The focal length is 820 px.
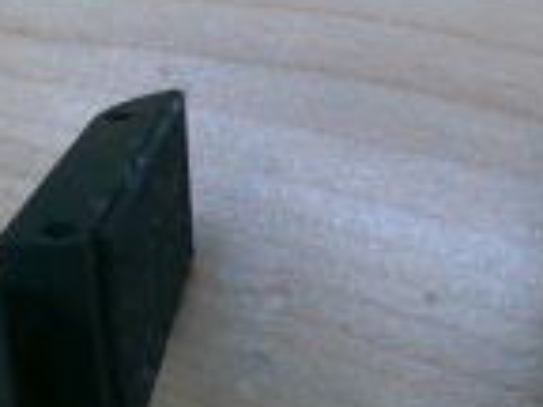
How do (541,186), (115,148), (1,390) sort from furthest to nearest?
(541,186) → (115,148) → (1,390)

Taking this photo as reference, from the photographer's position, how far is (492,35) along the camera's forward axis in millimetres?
121

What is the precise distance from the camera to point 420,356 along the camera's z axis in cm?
10.3

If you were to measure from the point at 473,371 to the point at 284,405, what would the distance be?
2.4 cm

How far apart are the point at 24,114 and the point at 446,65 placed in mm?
62

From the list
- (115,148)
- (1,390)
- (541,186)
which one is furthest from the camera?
(541,186)

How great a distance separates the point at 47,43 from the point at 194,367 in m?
0.055

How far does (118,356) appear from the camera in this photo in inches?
2.80

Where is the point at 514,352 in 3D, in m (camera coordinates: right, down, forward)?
(0.031, 0.019, 0.103)

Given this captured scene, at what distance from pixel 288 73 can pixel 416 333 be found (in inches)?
1.66

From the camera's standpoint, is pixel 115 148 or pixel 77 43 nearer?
pixel 115 148

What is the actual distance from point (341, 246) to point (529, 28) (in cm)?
4.6

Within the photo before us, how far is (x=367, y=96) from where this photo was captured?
0.118m

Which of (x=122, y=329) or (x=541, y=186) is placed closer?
(x=122, y=329)

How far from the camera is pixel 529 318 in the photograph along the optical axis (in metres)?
0.104

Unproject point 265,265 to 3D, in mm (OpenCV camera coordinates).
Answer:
(0, 8, 109)

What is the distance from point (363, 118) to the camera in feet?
0.383

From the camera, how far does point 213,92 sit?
0.395 feet

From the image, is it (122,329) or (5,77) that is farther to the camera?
(5,77)

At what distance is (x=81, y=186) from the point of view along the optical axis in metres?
0.074

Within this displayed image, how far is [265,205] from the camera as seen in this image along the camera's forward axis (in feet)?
0.369

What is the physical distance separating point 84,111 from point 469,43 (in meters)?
0.058

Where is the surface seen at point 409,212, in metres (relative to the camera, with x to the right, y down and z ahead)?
(0.019, 0.001, 0.111)
